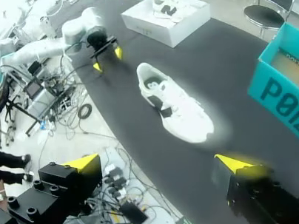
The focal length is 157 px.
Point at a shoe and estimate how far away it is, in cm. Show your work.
Pixel: (175, 106)
Edge pixels: (160, 117), (184, 90)
Apparent size = √((184 - 160)² + (117 - 90)²) = 36 px
True size ≈ 9.9 cm
Distance from the camera = focal length · true size / apparent size = 157 · 9.9 / 36 = 43.2 cm
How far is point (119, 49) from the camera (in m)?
0.561
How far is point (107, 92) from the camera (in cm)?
60.7
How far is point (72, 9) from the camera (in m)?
1.599
